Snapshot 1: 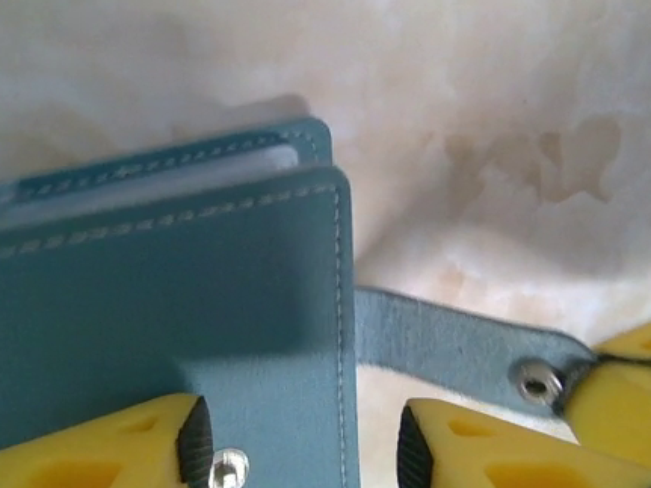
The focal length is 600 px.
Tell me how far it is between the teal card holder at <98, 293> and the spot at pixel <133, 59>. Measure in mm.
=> 41 mm
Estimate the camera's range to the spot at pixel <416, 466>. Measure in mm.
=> 85 mm
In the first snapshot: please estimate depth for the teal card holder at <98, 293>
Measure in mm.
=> 85 mm
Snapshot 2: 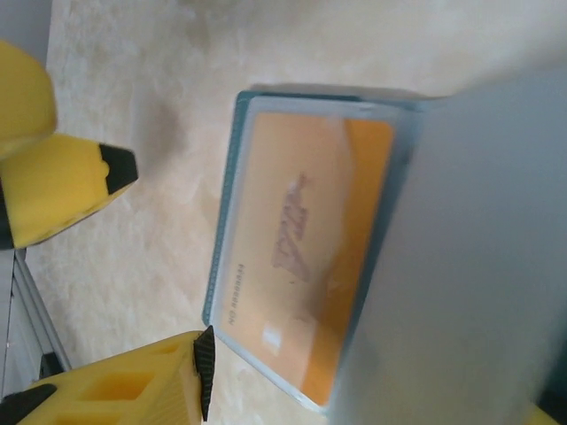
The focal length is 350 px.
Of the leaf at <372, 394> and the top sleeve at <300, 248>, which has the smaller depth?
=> The leaf
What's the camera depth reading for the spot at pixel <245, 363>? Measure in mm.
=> 149 mm
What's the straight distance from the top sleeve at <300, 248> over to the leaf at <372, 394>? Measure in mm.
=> 46 mm
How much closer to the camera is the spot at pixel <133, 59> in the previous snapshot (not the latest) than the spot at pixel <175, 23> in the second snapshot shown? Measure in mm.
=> 91 mm
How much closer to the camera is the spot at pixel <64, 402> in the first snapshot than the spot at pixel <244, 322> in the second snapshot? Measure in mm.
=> 39 mm
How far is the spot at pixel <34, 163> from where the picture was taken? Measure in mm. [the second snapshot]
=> 151 mm
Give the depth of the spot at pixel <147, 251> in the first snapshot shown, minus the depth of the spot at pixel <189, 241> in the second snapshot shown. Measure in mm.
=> -94 mm
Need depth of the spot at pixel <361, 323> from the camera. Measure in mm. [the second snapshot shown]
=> 96 mm
